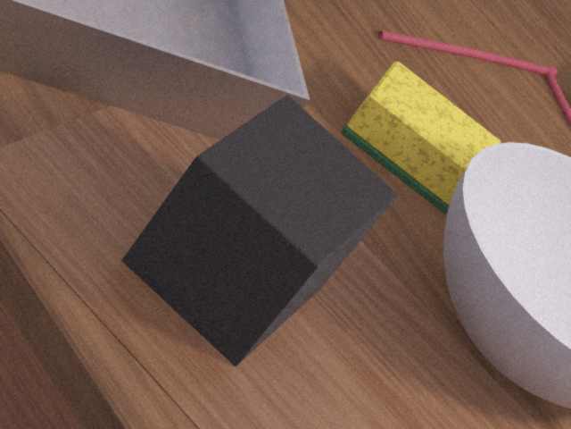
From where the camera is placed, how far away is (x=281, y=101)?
95.3cm

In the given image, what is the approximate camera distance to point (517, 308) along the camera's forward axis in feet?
3.162

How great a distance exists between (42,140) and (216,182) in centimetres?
13.0

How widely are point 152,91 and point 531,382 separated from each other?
277 millimetres

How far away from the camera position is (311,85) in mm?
1150

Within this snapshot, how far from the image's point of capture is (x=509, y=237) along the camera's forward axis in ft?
3.645

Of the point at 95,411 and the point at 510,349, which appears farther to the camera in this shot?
the point at 510,349

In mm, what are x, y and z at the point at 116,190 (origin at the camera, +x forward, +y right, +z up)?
(964, -94, 13)

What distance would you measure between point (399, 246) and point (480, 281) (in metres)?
0.106

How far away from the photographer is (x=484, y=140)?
1143 mm

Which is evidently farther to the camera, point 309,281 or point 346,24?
point 346,24

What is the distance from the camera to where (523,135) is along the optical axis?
1257 mm

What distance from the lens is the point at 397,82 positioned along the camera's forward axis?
113.4cm

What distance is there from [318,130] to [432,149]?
0.173 m

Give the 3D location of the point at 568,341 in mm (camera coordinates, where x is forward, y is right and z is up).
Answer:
(1097, 179, -80)

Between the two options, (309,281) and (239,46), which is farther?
(239,46)

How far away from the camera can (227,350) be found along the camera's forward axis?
91.5 cm
